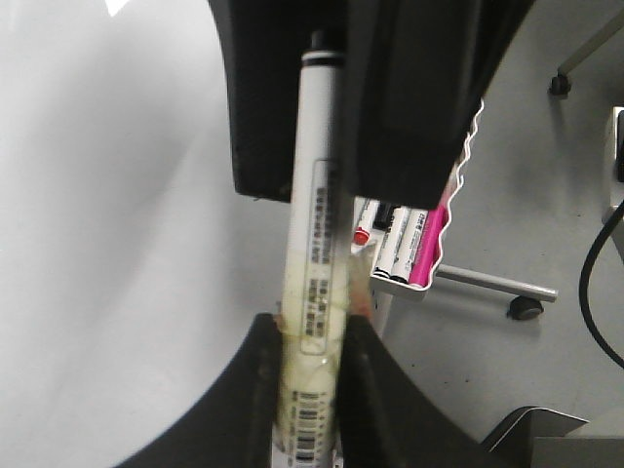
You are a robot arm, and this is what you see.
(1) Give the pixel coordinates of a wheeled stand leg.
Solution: (526, 308)
